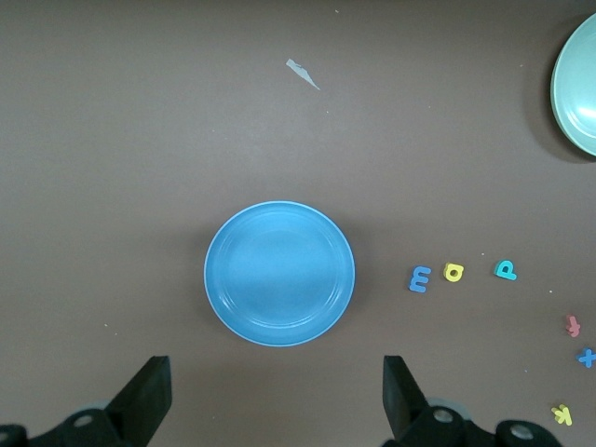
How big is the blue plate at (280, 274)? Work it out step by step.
Real size ≈ 19.8 cm
Opposite edges: (204, 273), (354, 273)
Apparent size = 354 - 204 = 150 px
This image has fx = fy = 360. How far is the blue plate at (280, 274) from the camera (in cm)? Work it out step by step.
Distance = focal length * real size / apparent size = 360 * 19.8 / 150 = 47.5 cm
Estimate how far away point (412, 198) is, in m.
0.496
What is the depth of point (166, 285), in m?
0.492
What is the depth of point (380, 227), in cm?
50.0
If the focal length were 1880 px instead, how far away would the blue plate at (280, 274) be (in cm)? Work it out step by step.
Distance = focal length * real size / apparent size = 1880 * 19.8 / 150 = 248.2 cm
